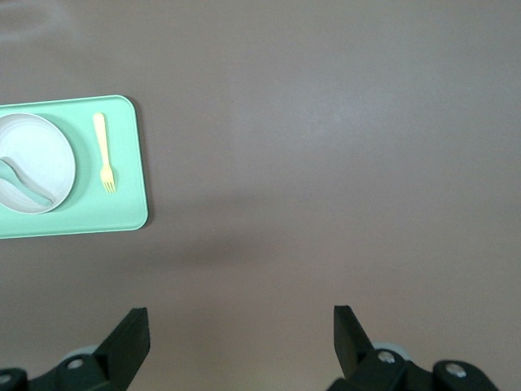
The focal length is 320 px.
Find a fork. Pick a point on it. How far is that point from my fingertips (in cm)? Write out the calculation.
Where the fingertips would meet: pixel (241, 311), depth: about 16.4 cm
Fork: pixel (102, 151), depth: about 62.0 cm
Ahead = object depth - fingertip depth = 62.0 - 16.4 = 45.6 cm
Right of the fingertips: about -30.5 cm
Down from the fingertips: about -14.9 cm
Distance = sqrt(ahead^2 + right^2 + down^2) = sqrt(45.6^2 + (-30.5)^2 + (-14.9)^2) = 56.8 cm
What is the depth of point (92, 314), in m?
0.677
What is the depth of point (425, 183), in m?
0.604
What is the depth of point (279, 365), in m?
0.673
